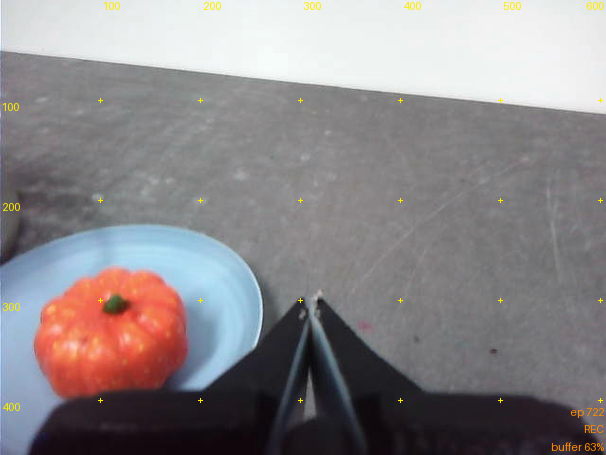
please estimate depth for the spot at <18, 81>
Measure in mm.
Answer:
669 mm
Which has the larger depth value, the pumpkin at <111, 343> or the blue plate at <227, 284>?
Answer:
The blue plate
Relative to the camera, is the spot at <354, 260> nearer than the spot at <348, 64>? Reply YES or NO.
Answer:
YES
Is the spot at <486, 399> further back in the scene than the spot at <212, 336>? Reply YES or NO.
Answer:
NO
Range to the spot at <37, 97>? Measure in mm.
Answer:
622 mm
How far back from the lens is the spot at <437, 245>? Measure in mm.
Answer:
387 mm
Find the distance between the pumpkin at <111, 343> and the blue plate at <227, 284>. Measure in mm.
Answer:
112 mm
